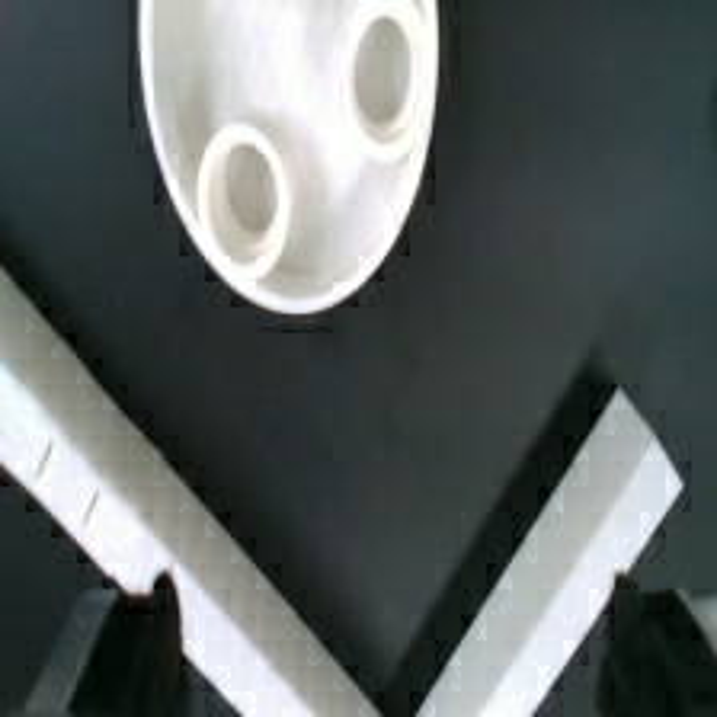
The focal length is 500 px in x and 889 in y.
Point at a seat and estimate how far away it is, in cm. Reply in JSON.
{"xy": [232, 72], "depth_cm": 19.7}
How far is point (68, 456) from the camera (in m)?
0.20
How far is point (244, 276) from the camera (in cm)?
18.8
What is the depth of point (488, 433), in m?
0.24
